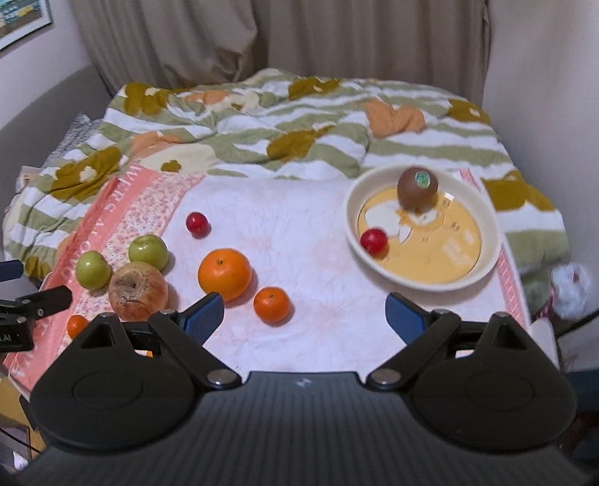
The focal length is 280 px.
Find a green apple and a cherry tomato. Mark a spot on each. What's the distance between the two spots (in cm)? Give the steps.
Green apple: pixel (92, 270), depth ~ 29.2 cm
Cherry tomato: pixel (373, 240), depth ~ 29.3 cm
Difference across the image ~ 35.8 cm
Depth difference = 29.3 - 29.2 = 0.1 cm
Distance = sqrt(difference across the image**2 + depth difference**2) = sqrt(35.8**2 + 0.1**2) = 35.8 cm
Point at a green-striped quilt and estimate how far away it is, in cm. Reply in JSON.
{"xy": [277, 123], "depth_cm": 90.3}
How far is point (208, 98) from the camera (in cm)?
101.7
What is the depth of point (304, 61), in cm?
124.9
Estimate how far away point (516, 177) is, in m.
0.556
